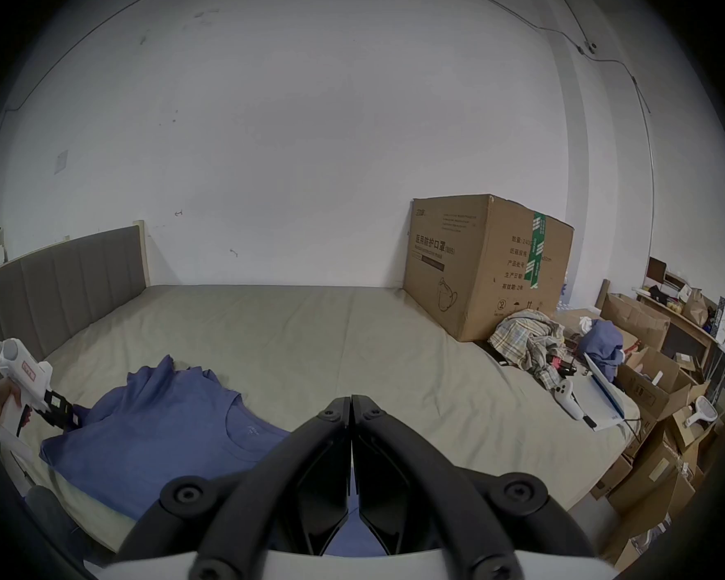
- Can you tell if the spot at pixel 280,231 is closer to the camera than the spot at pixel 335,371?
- no
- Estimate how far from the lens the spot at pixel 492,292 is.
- I'd say 71.5 centimeters.
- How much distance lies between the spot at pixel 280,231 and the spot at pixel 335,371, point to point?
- It's about 83.0 centimeters.
